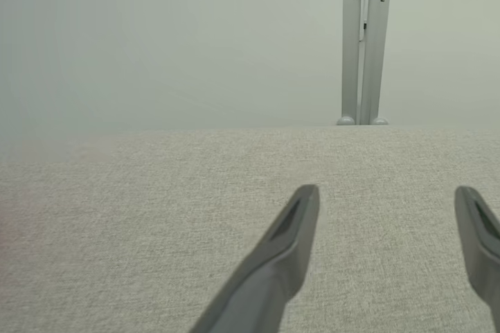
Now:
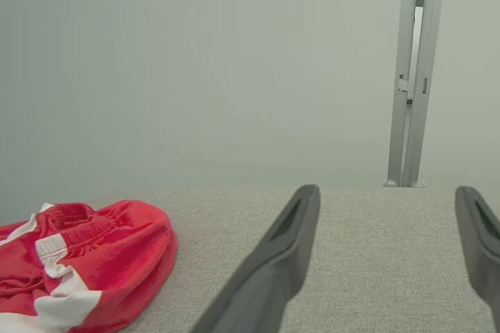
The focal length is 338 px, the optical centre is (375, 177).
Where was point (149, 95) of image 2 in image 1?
[1, 11]
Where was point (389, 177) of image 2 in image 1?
[344, 111]
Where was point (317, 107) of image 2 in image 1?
[242, 22]
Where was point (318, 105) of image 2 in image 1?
[244, 19]
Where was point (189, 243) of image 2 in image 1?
[9, 237]
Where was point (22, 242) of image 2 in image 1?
out of view
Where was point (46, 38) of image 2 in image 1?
out of view
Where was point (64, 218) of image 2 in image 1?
out of view
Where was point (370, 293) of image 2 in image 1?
[303, 311]
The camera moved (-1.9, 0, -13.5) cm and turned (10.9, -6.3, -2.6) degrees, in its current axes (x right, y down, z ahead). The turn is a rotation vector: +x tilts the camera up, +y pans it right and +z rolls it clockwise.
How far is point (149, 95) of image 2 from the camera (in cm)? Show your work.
Match in image 1: (1, 11)
Lens distortion: too large to triangulate
Depth: about 73.2 cm
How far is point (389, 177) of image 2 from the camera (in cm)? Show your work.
Match in image 1: (344, 111)
Lens distortion: small
Corrected for the turn = (344, 111) rotated by (-10.9, 6.3, 2.6) degrees = (383, 176)
Disparity in x = 383 - 389 = -6 px, too small to triangulate
Depth: about 87.5 cm
